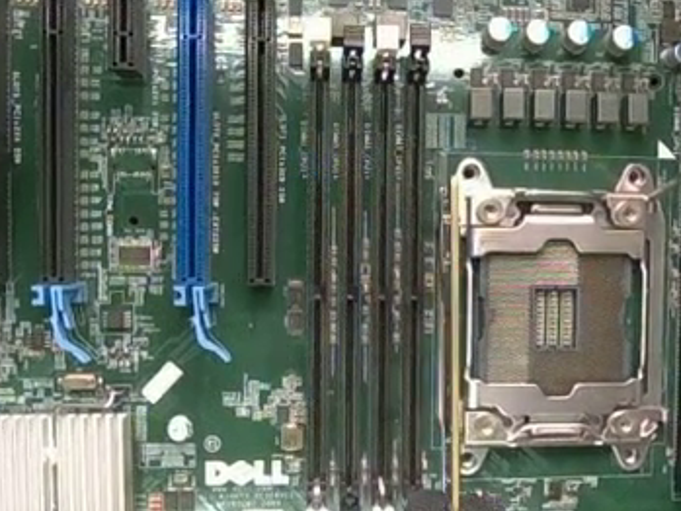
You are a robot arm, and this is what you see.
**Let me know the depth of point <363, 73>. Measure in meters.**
0.246 meters

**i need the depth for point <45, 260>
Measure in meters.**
0.242 meters

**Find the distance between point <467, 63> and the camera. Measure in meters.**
0.250 meters

